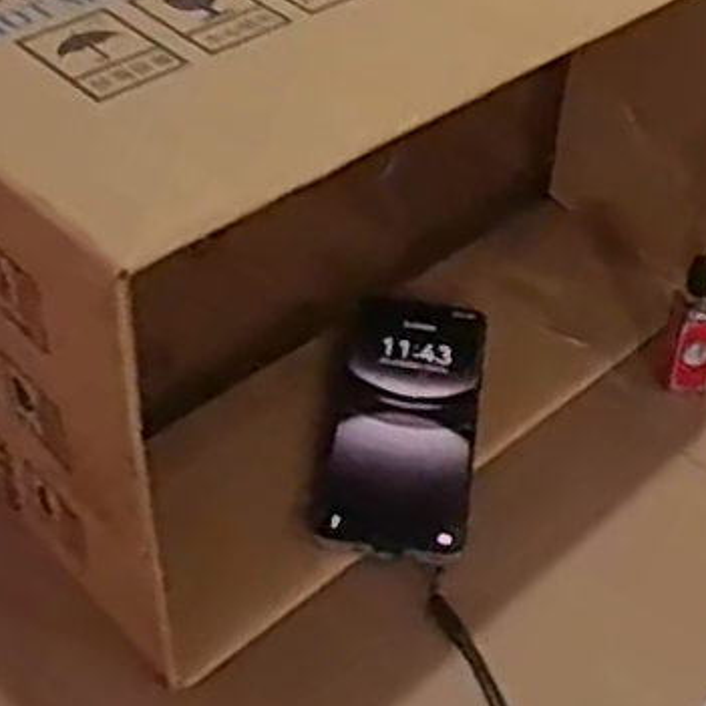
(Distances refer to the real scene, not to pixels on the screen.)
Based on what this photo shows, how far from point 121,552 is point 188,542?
0.14 m

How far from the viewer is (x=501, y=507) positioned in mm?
635

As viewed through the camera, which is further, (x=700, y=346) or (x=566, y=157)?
(x=566, y=157)

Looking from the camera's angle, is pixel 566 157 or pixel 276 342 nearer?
pixel 276 342

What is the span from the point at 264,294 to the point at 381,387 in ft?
0.28

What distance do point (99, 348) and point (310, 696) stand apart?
21.6 centimetres

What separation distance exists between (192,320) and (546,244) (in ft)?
0.89

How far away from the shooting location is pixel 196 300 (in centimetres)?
59.8

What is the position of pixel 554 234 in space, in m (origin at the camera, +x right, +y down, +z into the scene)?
(0.130, -0.077, 0.797)

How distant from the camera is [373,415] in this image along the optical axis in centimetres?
66.1

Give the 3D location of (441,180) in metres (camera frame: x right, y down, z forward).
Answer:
(0.050, -0.097, 0.697)

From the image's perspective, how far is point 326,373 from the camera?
0.69 meters

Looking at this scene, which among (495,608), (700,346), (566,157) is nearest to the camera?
(495,608)

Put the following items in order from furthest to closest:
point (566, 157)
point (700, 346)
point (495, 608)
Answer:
point (566, 157)
point (700, 346)
point (495, 608)

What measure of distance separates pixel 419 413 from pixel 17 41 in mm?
276

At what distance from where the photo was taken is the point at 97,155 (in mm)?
497

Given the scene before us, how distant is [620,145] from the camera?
75.7cm

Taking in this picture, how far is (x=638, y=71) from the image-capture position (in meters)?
0.72

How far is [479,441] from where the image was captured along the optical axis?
0.66 m

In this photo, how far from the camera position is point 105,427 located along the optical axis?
1.589 ft

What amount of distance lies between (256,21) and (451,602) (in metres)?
0.29

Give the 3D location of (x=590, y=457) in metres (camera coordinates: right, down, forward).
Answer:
(0.127, 0.056, 0.661)
